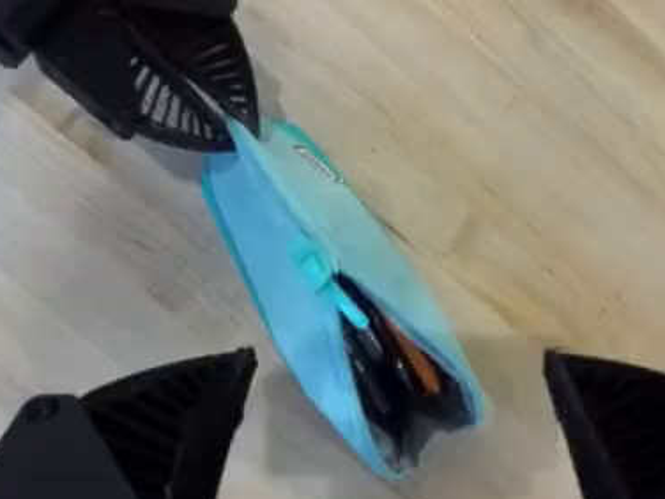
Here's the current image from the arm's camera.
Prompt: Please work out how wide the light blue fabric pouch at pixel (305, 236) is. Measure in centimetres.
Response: I'd put it at 9.1cm.

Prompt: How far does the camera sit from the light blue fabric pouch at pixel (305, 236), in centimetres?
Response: Depth: 33.9cm.

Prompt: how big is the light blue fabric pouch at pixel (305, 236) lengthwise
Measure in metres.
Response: around 0.203m

